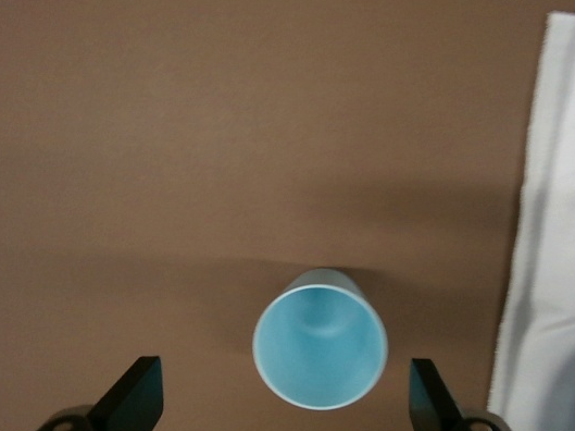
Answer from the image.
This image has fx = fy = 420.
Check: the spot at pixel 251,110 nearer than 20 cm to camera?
no
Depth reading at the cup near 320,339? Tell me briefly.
Approximately 31.6 cm.
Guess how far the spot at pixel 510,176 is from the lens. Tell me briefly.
Estimated at 29.5 cm.
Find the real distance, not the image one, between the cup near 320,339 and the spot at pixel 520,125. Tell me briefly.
Around 21.3 cm.
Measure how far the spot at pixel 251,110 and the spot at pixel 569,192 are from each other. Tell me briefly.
I'd say 23.6 cm.
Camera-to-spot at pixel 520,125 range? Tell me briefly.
29.1 cm.
